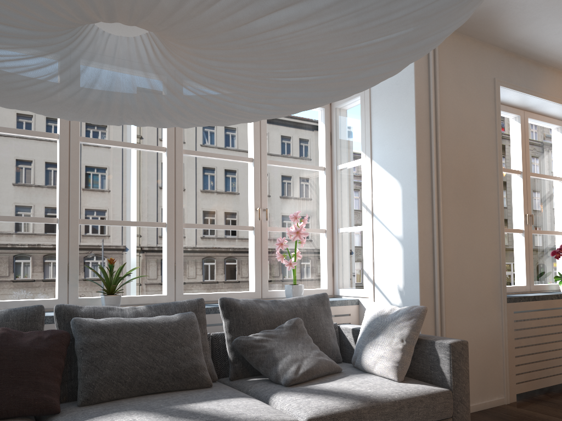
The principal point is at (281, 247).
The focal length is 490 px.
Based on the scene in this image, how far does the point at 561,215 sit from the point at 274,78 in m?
14.5

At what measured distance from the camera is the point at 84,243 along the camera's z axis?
53.5 m

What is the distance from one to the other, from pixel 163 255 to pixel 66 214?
32399 millimetres

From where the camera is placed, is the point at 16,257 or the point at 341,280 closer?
the point at 341,280

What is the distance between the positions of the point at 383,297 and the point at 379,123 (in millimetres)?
1311

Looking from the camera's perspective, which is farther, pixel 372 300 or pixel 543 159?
pixel 543 159

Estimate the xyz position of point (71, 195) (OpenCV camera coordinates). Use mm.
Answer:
(-1318, -325, 3056)

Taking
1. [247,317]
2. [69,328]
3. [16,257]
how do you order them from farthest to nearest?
[16,257]
[247,317]
[69,328]

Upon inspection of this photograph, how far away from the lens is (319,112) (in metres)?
32.8

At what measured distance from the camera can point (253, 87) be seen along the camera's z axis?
1.05 m

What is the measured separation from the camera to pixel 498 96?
383 centimetres

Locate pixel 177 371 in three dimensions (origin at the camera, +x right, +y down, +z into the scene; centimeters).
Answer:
(-52, 63, 245)

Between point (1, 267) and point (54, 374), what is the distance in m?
56.8

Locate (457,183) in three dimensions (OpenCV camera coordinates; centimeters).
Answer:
(129, -46, 355)

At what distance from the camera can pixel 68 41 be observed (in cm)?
92

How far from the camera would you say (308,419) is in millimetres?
2107

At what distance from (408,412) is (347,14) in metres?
2.07

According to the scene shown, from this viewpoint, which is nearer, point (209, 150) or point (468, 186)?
point (468, 186)

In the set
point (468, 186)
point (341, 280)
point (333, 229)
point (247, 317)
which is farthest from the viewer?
point (341, 280)

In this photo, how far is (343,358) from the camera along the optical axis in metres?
3.36

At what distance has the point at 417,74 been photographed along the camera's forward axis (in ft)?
11.1

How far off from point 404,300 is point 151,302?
175 cm

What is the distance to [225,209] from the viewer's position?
53246 mm
